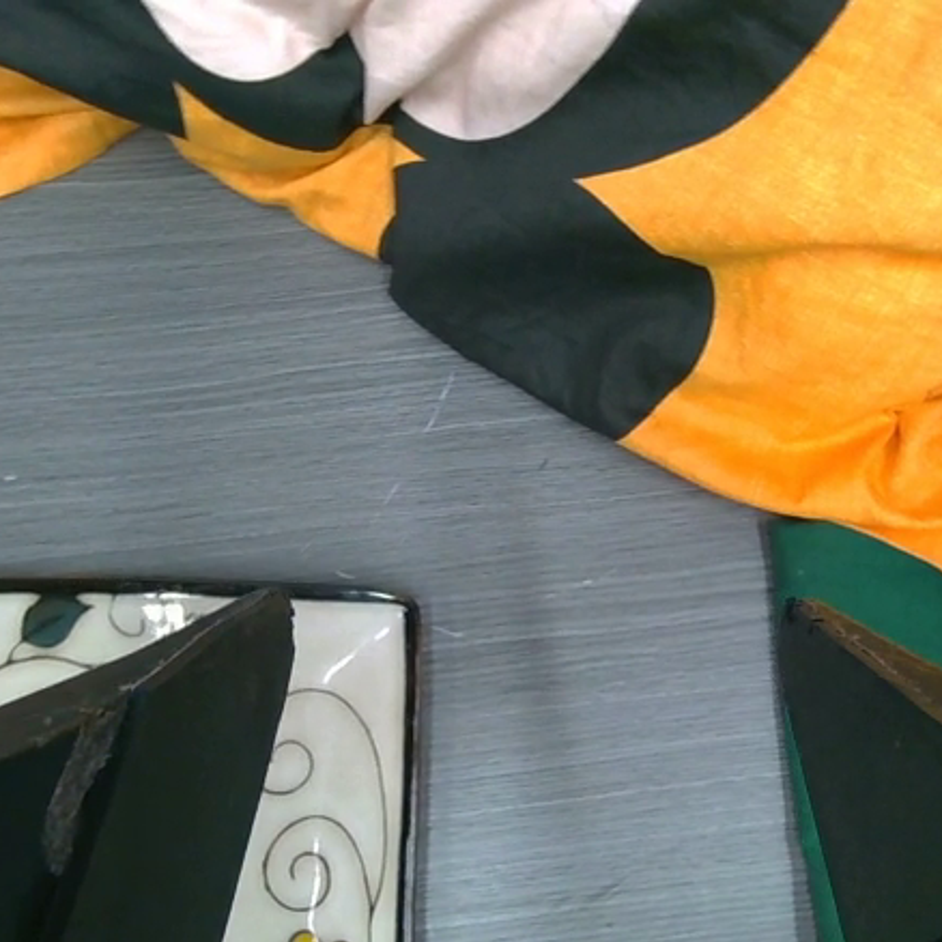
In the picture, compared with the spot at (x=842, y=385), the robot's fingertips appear lower.
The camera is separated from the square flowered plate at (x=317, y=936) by 0.31 metres.
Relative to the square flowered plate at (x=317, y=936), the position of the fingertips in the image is higher.
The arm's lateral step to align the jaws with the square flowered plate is 0.08 metres left.
